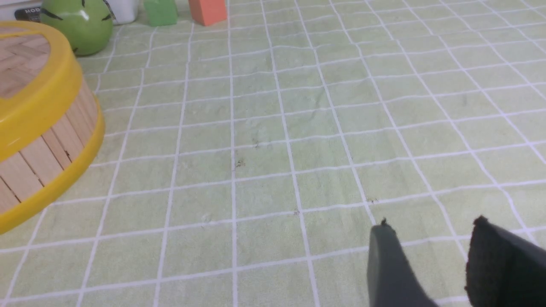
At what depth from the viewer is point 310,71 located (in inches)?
17.12

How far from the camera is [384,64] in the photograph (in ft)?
1.42

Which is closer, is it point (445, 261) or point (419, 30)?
point (445, 261)

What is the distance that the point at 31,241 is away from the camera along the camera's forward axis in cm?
28.9

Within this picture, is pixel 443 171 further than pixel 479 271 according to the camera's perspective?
Yes

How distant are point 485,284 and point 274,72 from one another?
14.22 inches

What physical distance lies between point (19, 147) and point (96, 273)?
0.11m

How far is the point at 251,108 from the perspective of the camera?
392mm

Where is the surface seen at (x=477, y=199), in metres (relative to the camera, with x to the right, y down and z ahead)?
(0.151, 0.031, 0.288)

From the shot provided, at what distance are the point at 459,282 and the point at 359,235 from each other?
67 mm

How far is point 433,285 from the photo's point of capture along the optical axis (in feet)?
0.79

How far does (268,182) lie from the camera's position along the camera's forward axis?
31.5 cm

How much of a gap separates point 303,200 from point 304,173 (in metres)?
0.03

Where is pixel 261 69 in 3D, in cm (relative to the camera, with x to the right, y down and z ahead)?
(-1.5, -10.2, 44.6)

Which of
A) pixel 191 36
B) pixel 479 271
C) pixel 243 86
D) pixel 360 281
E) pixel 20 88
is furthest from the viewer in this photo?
pixel 191 36

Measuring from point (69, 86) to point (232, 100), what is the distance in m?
0.15

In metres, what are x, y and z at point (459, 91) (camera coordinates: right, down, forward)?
(0.185, -0.066, 0.387)

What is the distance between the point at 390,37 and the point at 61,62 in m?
0.36

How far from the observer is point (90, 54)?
493 mm

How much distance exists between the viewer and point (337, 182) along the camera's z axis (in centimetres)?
31.0

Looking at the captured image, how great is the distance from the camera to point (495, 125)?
347 millimetres

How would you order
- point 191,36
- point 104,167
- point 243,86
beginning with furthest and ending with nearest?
point 191,36
point 243,86
point 104,167

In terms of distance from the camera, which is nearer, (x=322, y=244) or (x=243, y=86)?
(x=322, y=244)
